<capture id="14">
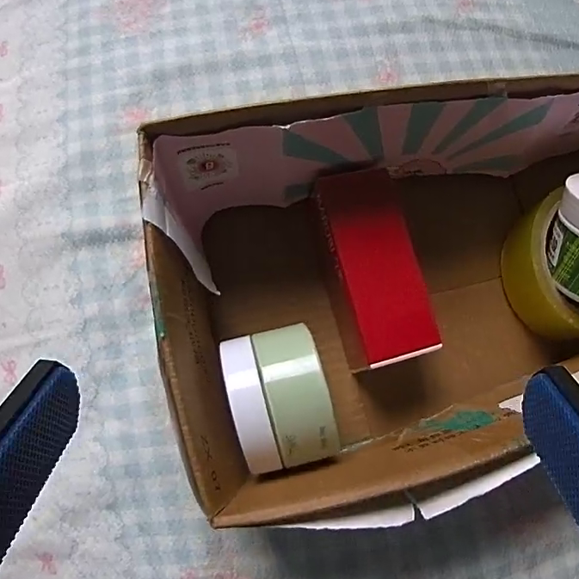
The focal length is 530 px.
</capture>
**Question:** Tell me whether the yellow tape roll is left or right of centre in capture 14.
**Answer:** right

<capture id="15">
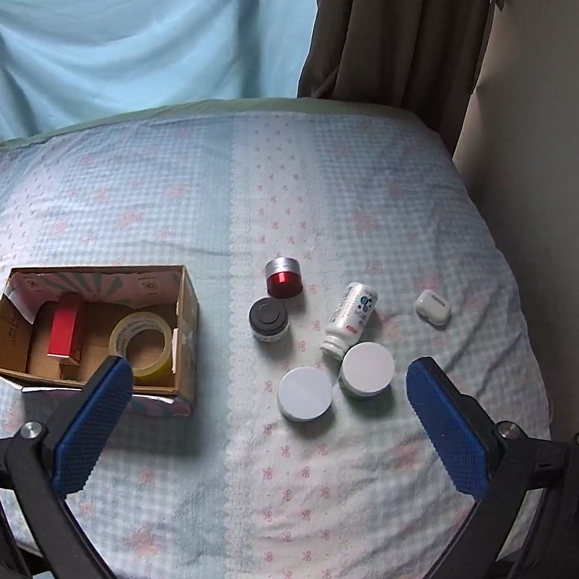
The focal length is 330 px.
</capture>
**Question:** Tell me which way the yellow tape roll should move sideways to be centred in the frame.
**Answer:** right

